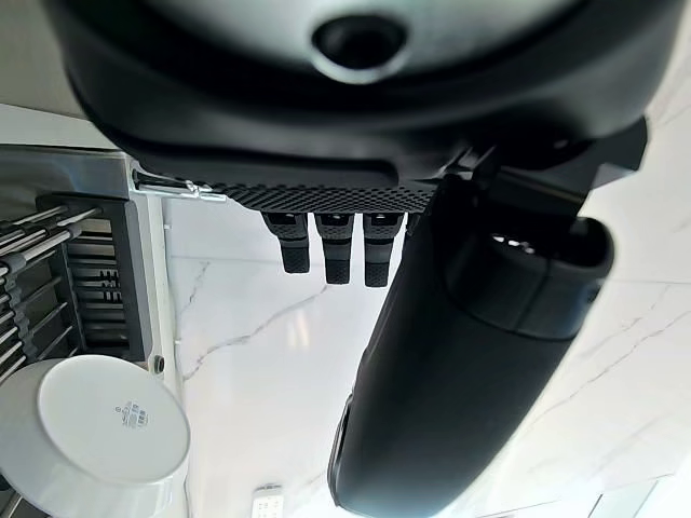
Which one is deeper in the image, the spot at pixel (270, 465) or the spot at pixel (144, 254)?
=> the spot at pixel (270, 465)
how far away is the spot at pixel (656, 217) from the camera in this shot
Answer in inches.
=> 24.5in
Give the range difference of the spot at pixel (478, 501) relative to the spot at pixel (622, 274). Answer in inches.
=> 8.5in
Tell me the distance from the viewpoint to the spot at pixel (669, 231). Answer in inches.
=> 25.3in
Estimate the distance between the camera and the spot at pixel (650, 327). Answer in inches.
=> 29.0in
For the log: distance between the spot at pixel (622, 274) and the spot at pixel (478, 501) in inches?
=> 26.6in
